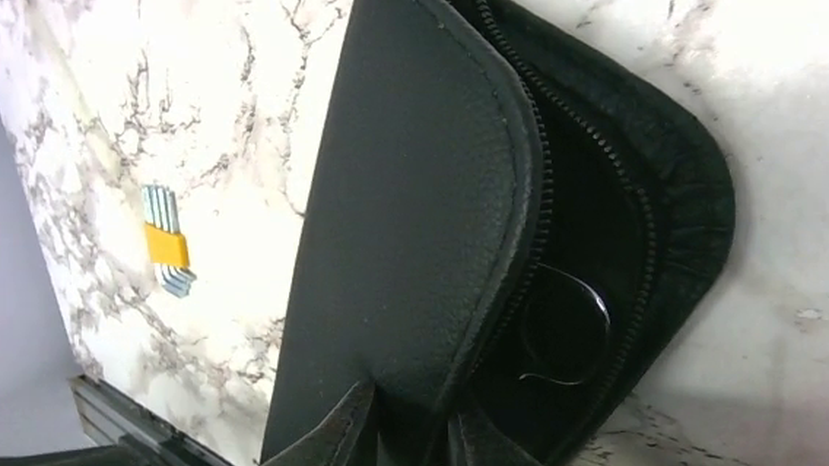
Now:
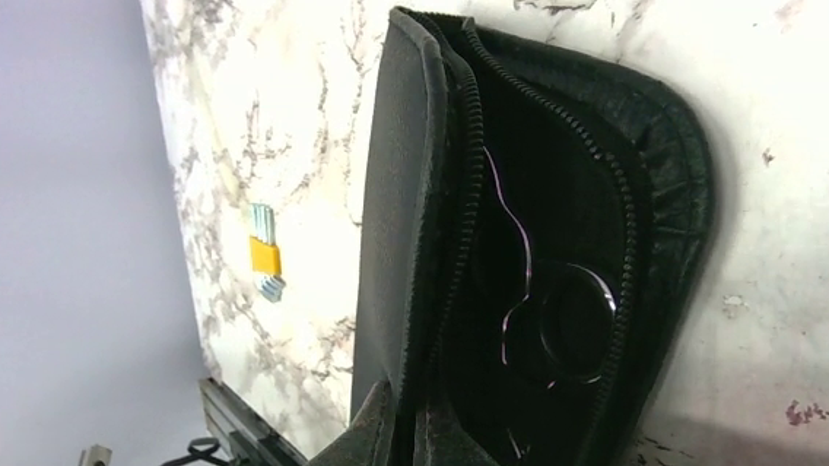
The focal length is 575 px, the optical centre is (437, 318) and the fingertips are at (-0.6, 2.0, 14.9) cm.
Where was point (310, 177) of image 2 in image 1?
[230, 158]
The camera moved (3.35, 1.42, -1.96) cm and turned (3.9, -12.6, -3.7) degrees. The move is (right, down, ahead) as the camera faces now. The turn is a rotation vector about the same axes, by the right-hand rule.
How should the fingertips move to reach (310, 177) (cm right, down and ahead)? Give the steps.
In image 1: (230, 158)
Lens distortion: small
Without the rotation = (230, 158) rotated by (-3.9, 12.6, 3.7) degrees = (375, 198)
Shift in x = 375 − 310 = 65 px
Pixels from centre = 375 − 437 = -62 px
Depth = (focal length × move right − pixels from centre × move ahead) / shift = (575 × 3.35 − (-62) × (-1.96)) / 65 = (1926.25 − 121.52) / 65 = 1804.73 / 65 = 27.8 cm
Right of the camera = (x − centre x) × depth / focal length = (310 − 437) × 27.8 / 575 = -6.1 cm
Down from the camera = (y − centre y) × depth / focal length = (177 − 318) × 27.8 / 575 = -6.8 cm
From the fingertips = (right, down, depth) − fingertips = (-6.1, -6.8, 27.8) − (-0.6, 2.0, 14.9) = (-5.5, -8.8, 12.9) cm
Between the fingers? no
